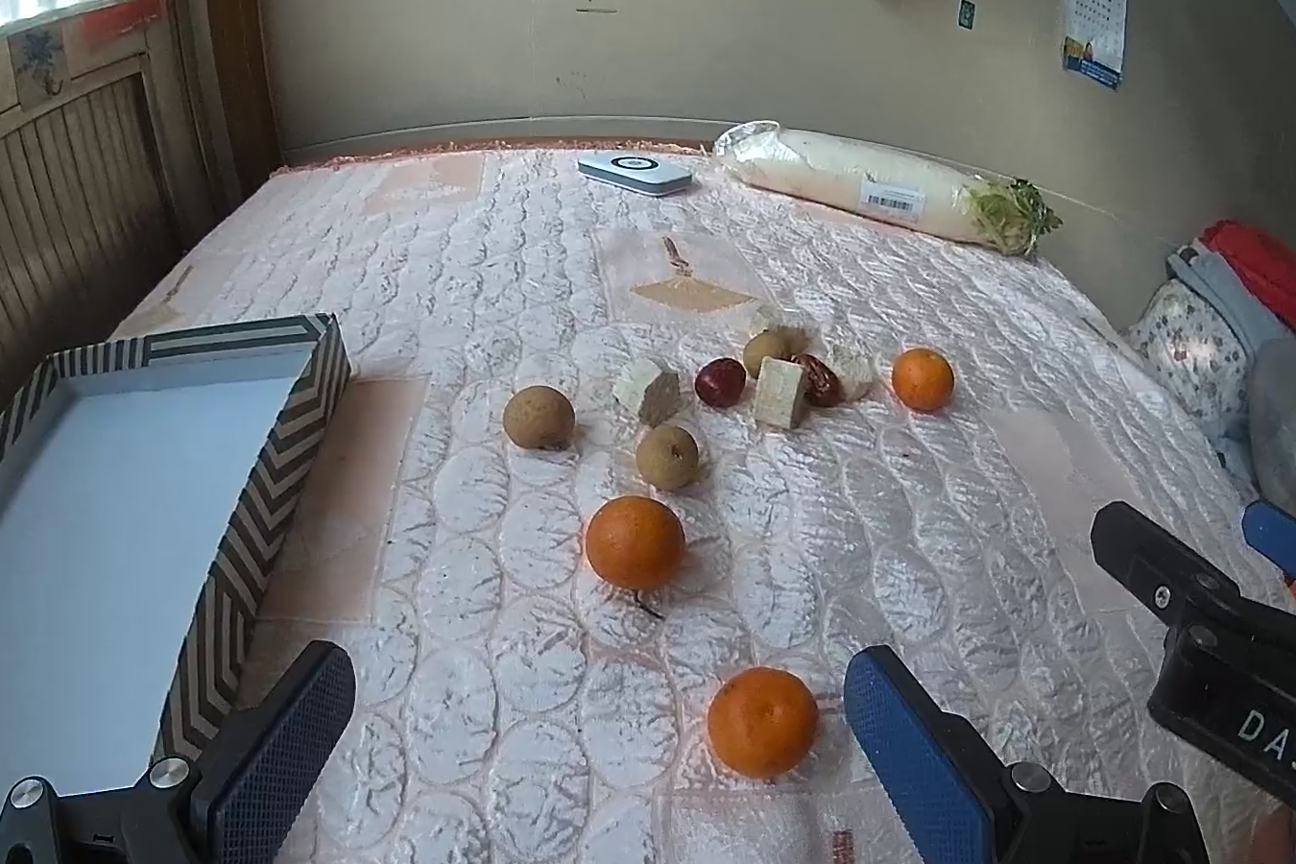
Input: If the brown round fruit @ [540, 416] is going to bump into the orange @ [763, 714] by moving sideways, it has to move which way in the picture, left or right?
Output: right
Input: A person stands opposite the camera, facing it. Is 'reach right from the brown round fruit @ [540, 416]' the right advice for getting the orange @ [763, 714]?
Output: no
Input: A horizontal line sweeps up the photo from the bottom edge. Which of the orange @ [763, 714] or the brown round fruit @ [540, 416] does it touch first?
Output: the orange
